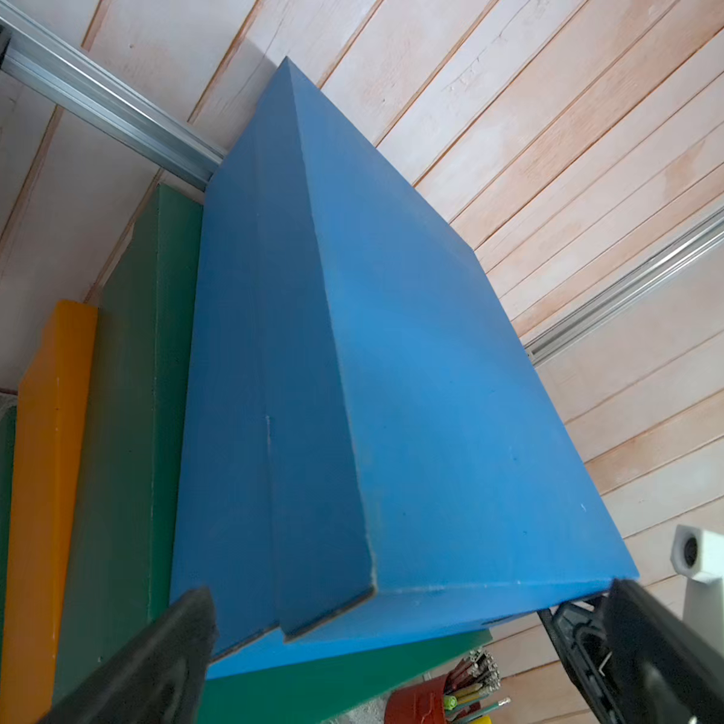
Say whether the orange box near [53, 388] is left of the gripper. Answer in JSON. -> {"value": true}
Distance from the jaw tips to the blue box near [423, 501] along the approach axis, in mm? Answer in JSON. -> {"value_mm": 38}
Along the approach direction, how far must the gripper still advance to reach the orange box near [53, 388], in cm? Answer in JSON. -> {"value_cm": 19.7}
